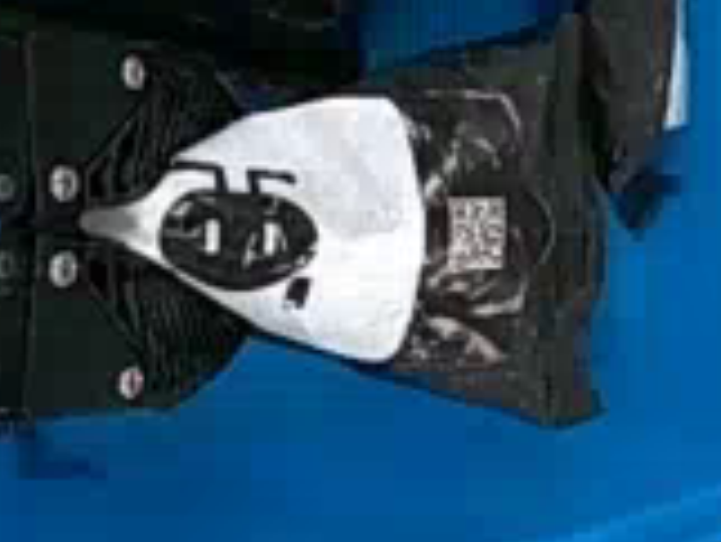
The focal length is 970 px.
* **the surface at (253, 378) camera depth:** 0.293m
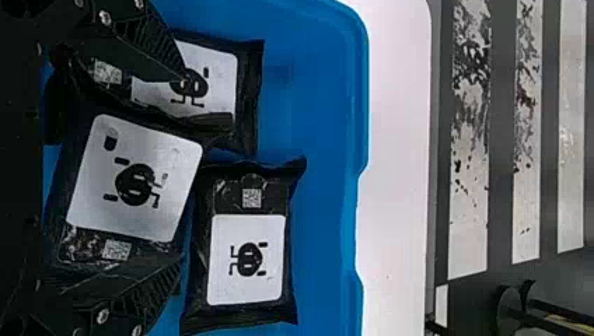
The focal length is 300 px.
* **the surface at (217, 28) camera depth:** 0.216m
